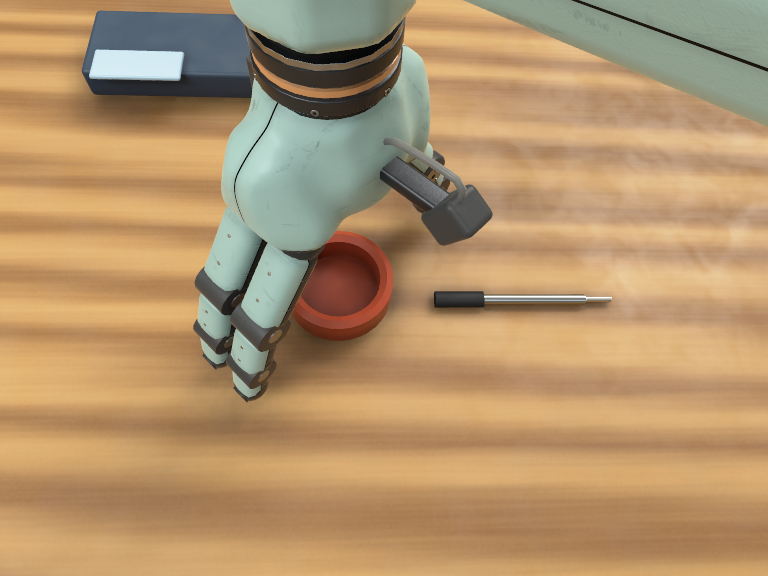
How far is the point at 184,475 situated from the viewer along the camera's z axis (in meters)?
0.372

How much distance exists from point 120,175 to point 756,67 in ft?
1.535

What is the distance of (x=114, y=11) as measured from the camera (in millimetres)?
504

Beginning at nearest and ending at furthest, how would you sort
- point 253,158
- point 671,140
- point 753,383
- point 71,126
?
point 253,158, point 753,383, point 71,126, point 671,140

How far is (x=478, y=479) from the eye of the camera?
1.251 feet

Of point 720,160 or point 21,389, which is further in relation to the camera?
point 720,160

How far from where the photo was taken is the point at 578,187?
487mm

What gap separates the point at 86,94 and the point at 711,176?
1.729 ft

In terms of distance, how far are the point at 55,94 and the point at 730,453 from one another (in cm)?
58.1

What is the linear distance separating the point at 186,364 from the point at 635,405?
307 millimetres

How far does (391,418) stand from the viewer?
0.395 metres

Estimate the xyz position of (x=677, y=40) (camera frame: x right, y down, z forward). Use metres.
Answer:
(0.041, -0.035, 0.084)

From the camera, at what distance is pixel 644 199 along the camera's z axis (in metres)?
0.486

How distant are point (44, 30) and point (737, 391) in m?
0.633

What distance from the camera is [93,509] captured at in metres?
0.360

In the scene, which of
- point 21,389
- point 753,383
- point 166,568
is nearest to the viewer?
point 166,568

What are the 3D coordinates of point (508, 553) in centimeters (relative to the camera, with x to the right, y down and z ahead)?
(7.6, 16.1, 36.3)

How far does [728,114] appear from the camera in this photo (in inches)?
20.95

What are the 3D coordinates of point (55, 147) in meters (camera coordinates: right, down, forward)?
(-0.260, -0.111, 0.474)

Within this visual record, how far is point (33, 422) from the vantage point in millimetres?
380

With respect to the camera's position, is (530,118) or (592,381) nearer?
(592,381)

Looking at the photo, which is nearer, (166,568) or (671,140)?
(166,568)

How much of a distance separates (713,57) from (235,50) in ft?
1.554
